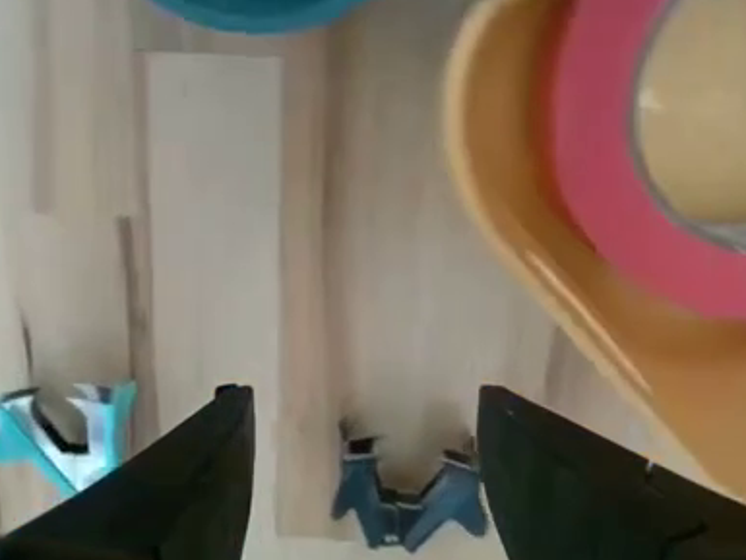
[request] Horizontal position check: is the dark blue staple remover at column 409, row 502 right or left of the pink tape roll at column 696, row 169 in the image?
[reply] left
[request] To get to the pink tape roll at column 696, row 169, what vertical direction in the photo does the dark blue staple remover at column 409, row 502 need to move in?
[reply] up
